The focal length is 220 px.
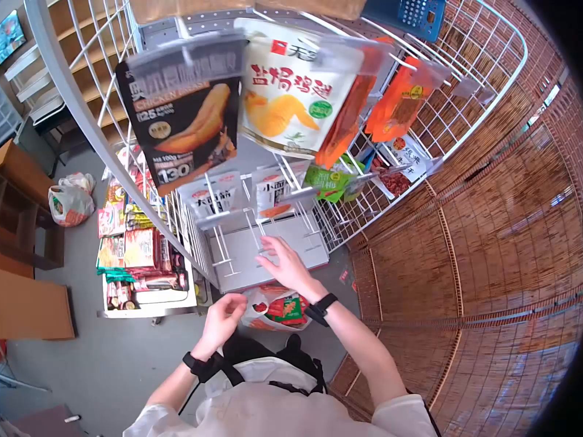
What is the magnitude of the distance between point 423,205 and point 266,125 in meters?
0.842

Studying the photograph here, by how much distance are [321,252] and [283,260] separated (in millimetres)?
1012

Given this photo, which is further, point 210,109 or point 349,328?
point 349,328

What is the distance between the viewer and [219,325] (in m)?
0.391

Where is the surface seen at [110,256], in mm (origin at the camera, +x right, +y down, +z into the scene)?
(-618, 133, 577)

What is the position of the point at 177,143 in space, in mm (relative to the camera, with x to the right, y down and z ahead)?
(-147, -100, 256)

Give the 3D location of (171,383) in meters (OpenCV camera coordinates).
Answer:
(-0.224, 0.334, 0.307)

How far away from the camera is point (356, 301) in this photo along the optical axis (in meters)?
1.527

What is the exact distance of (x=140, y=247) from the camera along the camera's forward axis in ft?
1.928

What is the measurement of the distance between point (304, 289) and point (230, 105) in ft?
1.202

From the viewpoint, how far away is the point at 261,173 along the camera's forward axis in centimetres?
43.4

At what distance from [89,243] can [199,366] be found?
2.010 metres

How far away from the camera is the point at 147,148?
24.0 centimetres

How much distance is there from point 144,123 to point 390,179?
0.737m

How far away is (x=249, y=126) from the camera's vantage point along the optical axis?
0.366 m

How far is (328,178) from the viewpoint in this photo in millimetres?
561

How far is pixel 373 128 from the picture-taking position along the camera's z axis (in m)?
0.423

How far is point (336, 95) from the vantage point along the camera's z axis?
0.272 meters

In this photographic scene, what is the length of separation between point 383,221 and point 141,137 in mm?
1201
